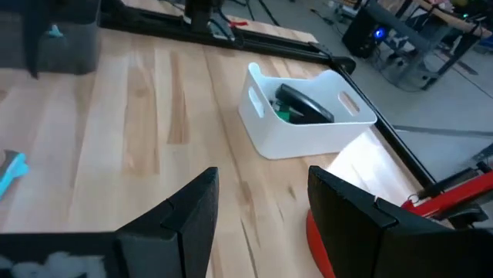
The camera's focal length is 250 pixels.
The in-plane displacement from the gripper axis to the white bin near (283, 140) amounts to 4.1 cm right and 6.8 cm down.
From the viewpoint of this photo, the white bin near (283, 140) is 34.3 cm away.
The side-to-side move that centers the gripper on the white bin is 4.1 cm right.
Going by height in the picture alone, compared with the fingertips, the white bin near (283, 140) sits higher.
